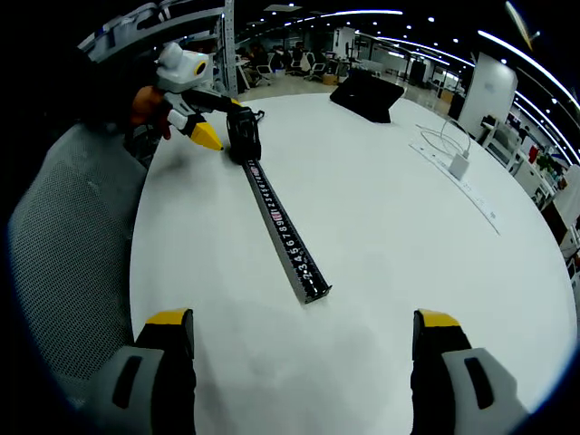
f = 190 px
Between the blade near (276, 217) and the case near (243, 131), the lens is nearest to the blade.
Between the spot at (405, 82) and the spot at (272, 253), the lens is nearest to the spot at (272, 253).
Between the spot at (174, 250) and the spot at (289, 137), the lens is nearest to the spot at (174, 250).
